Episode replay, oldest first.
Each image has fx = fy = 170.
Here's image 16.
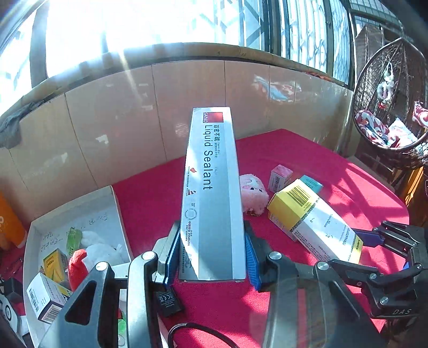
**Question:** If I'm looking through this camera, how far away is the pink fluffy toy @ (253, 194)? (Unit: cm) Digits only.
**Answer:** 25.8

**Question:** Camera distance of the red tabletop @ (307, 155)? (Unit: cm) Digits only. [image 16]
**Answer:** 42.0

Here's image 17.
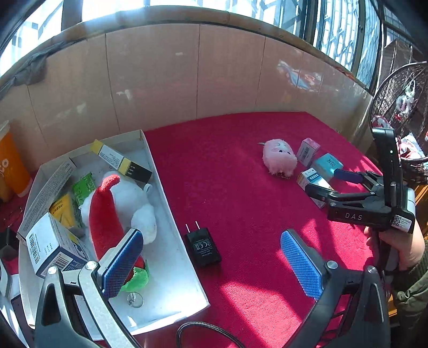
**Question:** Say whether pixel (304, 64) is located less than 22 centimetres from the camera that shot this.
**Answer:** No

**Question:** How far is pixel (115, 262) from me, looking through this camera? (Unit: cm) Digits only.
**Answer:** 6.9

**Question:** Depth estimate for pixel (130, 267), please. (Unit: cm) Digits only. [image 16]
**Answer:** 6.7

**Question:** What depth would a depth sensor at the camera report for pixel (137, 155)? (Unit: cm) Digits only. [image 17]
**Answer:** 28.8

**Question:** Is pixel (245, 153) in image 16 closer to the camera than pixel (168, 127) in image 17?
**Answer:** No

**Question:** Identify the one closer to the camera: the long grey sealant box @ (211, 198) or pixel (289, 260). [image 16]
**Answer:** pixel (289, 260)

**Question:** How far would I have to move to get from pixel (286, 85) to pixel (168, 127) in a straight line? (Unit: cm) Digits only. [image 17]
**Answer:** 41.8

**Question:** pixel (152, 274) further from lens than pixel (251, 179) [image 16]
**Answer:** No

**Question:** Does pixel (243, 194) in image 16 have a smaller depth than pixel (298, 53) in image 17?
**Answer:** Yes

